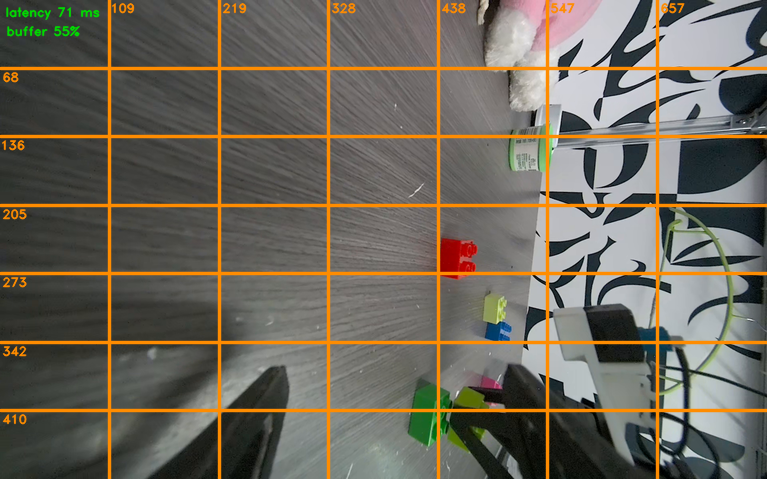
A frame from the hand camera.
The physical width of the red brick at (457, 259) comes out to 31 mm.
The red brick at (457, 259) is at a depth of 231 mm.
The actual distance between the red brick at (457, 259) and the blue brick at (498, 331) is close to 211 mm.
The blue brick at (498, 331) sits 382 mm from the camera.
